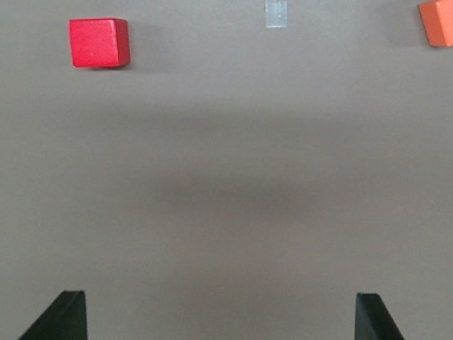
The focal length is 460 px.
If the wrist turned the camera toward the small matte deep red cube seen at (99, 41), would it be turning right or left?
left

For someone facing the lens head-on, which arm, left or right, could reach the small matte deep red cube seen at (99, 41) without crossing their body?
right

